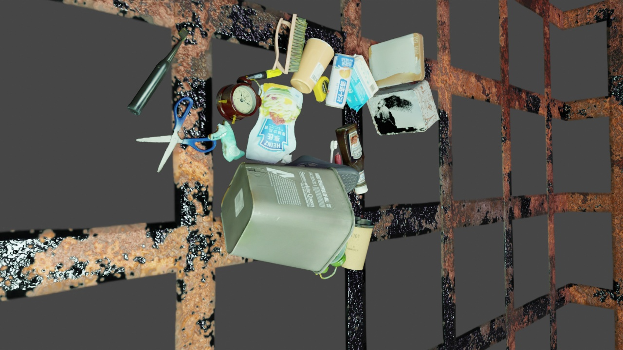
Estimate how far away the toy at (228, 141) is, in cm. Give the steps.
Opposite edges: (218, 124), (242, 156)
True size across the view ≈ 8.8 cm
Size in the image = √((242 - 218)² + (156 - 124)²) = 40 px
Focal length ≈ 450 px
Depth = focal length × true size / size in the image = 450 × 8.8 / 40 = 99.0 cm
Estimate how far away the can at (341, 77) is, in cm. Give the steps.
Opposite edges: (345, 54), (334, 107)
True size across the view ≈ 14.0 cm
Size in the image = √((345 - 334)² + (107 - 54)²) = 54 px
Depth = focal length × true size / size in the image = 450 × 14.0 / 54 = 116.7 cm
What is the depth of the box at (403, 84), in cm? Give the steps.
Opposite edges: (404, 35), (404, 133)
True size across the view ≈ 28.3 cm
Size in the image = 133 - 35 = 98 px
Depth = focal length × true size / size in the image = 450 × 28.3 / 98 = 129.9 cm
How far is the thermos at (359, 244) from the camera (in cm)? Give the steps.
Opposite edges: (364, 218), (351, 270)
True size across the view ≈ 14.4 cm
Size in the image = √((364 - 351)² + (270 - 218)²) = 54 px
Depth = focal length × true size / size in the image = 450 × 14.4 / 54 = 120.0 cm
